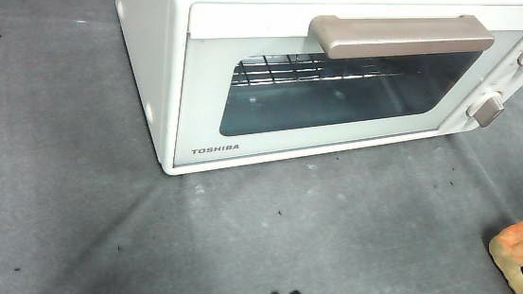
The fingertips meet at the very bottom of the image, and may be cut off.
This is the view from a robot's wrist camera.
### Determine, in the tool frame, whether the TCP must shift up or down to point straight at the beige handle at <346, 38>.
up

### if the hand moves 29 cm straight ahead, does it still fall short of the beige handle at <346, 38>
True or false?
false

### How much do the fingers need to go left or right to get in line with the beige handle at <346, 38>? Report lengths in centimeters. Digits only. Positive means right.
3.6

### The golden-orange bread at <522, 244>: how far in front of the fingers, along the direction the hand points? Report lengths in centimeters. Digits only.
27.3

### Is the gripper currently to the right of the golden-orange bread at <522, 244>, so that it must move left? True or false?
false

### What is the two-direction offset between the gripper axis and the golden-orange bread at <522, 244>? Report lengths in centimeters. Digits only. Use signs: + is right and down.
(23.4, 11.9)

